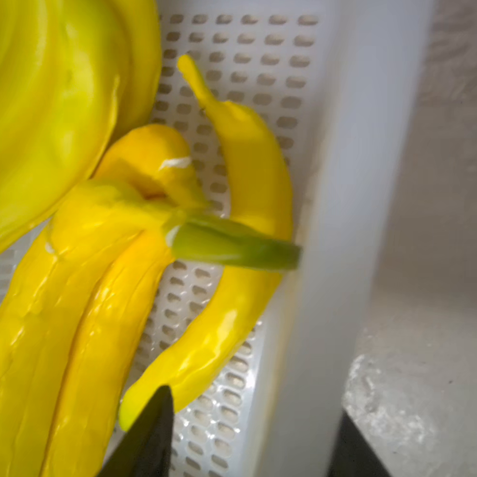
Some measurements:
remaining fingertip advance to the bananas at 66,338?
50 mm.
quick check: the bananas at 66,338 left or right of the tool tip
Pretty sure it's left.
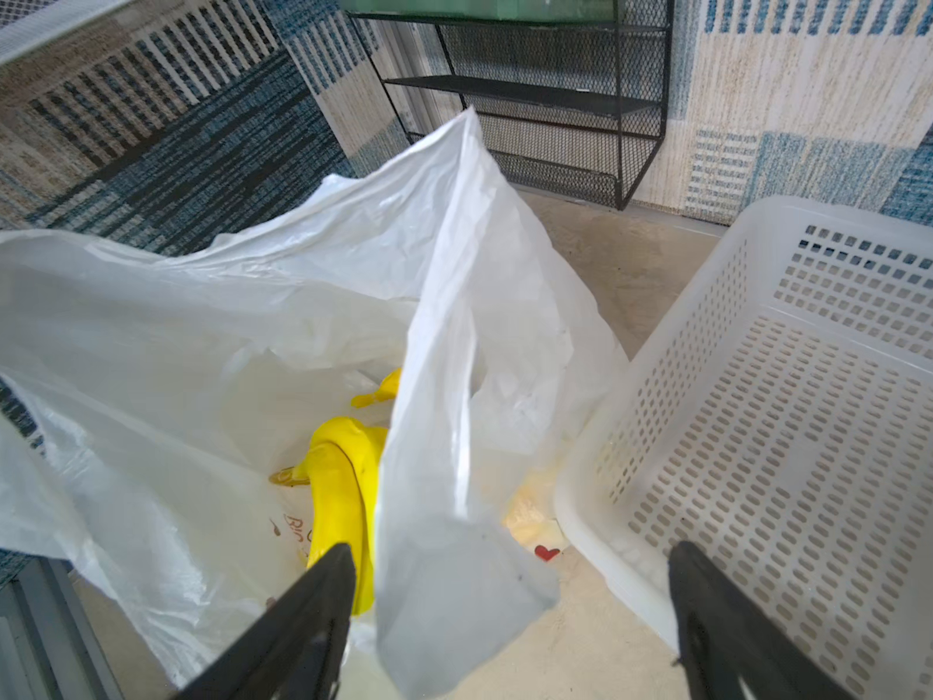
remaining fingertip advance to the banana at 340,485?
154 mm.
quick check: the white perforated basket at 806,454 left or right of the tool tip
Pretty sure it's right.
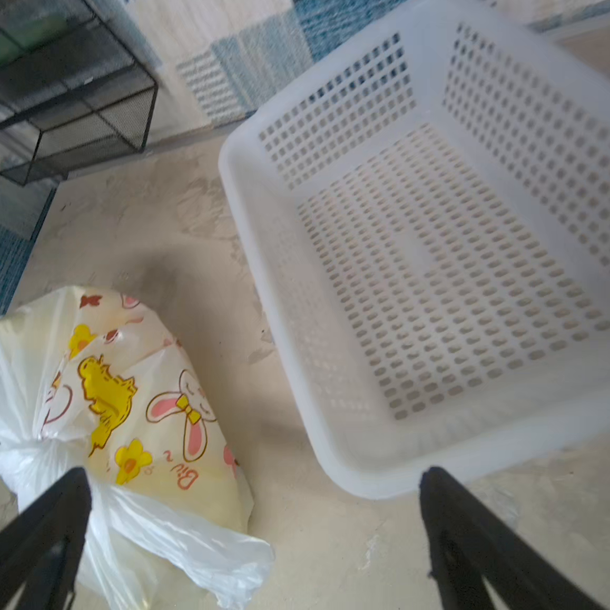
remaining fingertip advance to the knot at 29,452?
111 mm.
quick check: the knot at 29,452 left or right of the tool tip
Pretty sure it's left.
